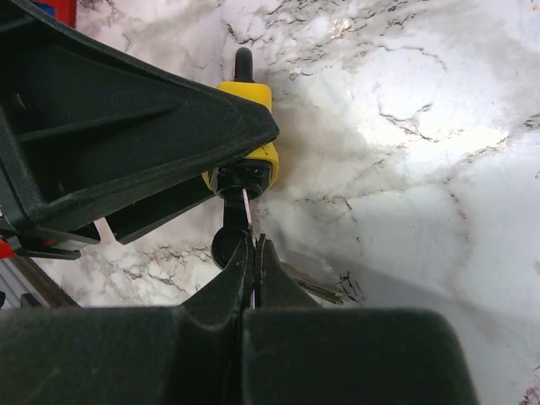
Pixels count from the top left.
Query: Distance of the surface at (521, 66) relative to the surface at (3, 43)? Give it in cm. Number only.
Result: 16.1
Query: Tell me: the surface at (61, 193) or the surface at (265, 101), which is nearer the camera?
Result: surface at (61, 193)
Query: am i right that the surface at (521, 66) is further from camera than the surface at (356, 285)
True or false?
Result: False.
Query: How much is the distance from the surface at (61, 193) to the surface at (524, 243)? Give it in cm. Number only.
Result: 14.2
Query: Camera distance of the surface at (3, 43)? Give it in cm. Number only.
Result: 10.6
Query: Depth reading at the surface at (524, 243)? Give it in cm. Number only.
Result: 10.7
